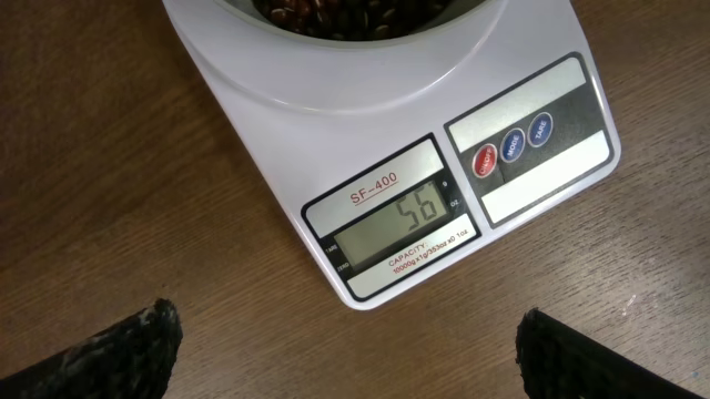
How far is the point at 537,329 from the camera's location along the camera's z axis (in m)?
0.090

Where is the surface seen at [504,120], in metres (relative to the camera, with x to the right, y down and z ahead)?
(0.067, -0.036, 0.161)

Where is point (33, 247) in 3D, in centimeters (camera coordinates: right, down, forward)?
(-16.1, 2.4, 17.9)

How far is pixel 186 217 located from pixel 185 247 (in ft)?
0.051

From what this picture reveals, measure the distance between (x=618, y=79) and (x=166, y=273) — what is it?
9.89 inches

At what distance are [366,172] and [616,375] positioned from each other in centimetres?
11.3

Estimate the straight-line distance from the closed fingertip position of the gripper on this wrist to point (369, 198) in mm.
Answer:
76

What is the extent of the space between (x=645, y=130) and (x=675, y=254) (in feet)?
0.233

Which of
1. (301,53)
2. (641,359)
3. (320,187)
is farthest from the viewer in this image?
(641,359)

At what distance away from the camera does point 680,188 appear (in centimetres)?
19.1

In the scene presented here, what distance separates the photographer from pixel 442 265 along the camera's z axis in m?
0.173

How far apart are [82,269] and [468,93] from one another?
20.6cm

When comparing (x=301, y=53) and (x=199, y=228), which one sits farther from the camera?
(x=199, y=228)

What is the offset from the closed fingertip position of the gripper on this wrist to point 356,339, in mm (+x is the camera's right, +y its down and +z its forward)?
(2, 41, 97)

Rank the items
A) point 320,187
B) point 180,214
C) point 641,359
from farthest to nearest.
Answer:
point 641,359
point 180,214
point 320,187

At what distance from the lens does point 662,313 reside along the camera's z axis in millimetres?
199

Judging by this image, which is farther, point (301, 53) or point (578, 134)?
point (578, 134)

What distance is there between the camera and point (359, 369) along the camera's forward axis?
0.195 metres

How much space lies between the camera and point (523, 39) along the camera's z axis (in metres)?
0.155

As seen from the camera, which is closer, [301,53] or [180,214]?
[301,53]

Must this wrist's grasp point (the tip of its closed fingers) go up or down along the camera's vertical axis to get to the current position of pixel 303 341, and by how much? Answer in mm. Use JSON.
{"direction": "down", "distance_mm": 42}

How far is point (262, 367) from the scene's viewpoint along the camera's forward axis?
19.2 centimetres

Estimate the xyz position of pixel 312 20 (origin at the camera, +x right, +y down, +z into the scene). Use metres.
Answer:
(-0.020, -0.082, 0.163)

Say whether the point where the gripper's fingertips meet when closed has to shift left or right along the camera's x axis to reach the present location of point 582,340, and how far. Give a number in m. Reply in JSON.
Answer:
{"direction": "right", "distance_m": 0.049}

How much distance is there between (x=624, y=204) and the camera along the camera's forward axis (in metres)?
0.190

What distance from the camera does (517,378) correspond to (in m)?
0.200

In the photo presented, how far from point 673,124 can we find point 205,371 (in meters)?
0.279
